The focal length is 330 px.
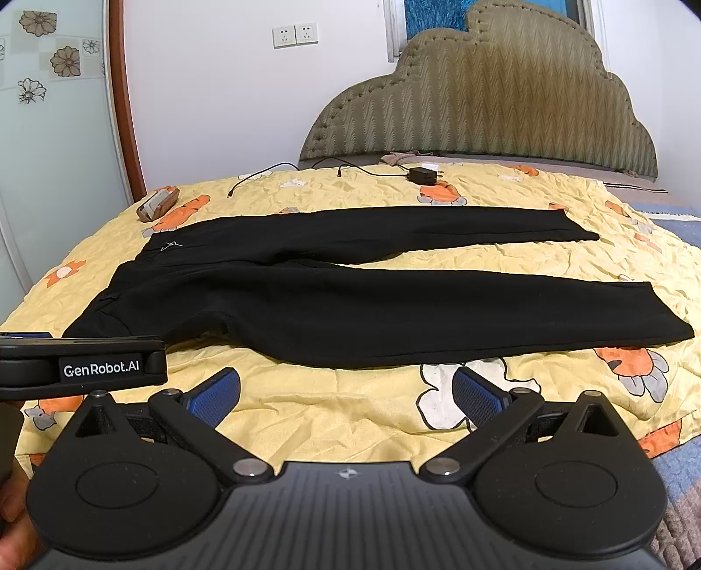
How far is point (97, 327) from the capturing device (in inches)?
11.96

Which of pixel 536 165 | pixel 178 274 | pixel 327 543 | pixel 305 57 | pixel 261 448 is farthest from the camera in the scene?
pixel 536 165

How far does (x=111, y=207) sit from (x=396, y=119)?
3.970 feet

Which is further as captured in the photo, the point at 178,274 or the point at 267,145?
the point at 267,145

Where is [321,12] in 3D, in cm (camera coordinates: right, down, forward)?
(-10.3, -109.7, 92.2)

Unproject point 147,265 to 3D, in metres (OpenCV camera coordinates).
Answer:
(-0.315, -0.044, 0.444)

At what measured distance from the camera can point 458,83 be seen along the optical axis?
3.512 ft

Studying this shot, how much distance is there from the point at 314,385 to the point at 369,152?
45.63 inches

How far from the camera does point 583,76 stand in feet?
3.298

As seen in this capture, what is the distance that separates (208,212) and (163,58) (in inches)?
37.69

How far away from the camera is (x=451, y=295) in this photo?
30.6 cm

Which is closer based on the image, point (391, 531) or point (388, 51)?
point (391, 531)

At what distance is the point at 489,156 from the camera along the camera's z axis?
49.03 inches

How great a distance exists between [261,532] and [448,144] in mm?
1415

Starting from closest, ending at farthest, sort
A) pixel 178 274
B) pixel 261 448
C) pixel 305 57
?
pixel 261 448, pixel 178 274, pixel 305 57

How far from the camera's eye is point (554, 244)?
1.502ft

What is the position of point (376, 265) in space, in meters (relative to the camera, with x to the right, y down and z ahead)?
(0.037, -0.037, 0.431)

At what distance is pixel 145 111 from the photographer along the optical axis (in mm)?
1044

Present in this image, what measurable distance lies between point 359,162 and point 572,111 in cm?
109.4

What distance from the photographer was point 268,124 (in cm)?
116.1

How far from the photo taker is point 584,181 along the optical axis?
0.810 metres

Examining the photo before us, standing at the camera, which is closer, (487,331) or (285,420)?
(285,420)

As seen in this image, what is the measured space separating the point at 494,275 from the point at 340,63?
1.156 metres
